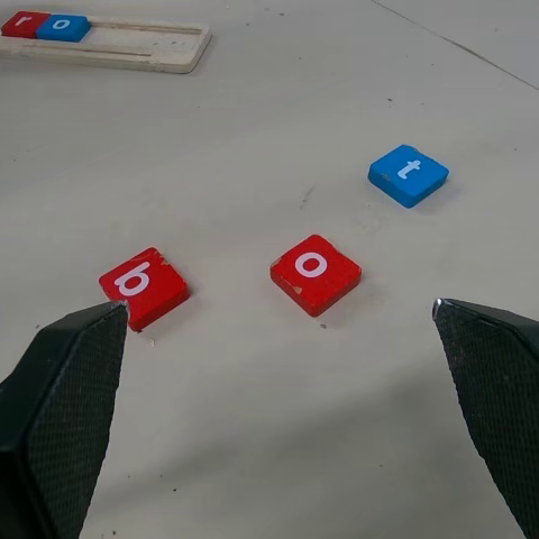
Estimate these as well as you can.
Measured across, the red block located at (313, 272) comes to thirty millimetres.
